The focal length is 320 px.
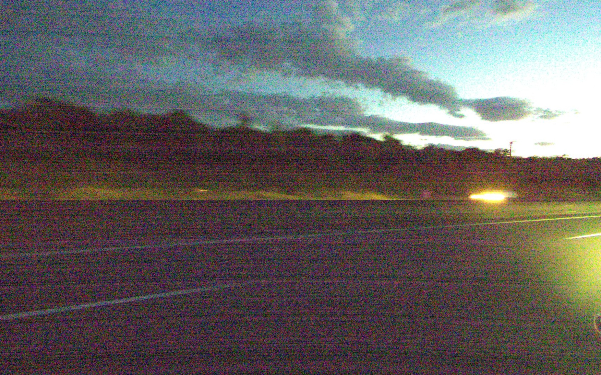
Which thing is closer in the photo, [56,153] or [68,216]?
[68,216]

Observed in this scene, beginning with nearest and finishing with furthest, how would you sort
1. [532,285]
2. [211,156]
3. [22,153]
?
1. [532,285]
2. [22,153]
3. [211,156]

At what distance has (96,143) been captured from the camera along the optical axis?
30.6 m

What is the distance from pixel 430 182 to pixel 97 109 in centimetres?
4501

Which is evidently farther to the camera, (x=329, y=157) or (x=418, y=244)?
(x=329, y=157)

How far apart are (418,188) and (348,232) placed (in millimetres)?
38681

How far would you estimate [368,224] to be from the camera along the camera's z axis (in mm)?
12864

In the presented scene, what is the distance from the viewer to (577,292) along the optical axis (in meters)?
4.77

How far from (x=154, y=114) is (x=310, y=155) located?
1817cm

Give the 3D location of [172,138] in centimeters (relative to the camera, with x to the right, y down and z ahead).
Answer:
(-1342, -495, 3346)

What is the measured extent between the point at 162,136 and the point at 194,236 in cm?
2760

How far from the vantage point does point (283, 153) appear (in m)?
38.7

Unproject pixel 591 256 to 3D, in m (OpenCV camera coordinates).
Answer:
(6.90, 1.57, 7.51)

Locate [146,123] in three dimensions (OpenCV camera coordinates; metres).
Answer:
(-16.30, -6.52, 34.07)

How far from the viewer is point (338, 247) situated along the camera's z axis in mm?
7874

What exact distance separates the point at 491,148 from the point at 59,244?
8167cm

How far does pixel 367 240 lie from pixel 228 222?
4.29 metres

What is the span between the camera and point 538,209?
67.3 feet

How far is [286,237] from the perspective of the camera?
9199 millimetres

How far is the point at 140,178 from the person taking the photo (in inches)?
1129

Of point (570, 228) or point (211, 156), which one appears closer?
point (570, 228)

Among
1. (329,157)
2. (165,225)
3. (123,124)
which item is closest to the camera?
(165,225)

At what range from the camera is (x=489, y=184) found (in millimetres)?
58814
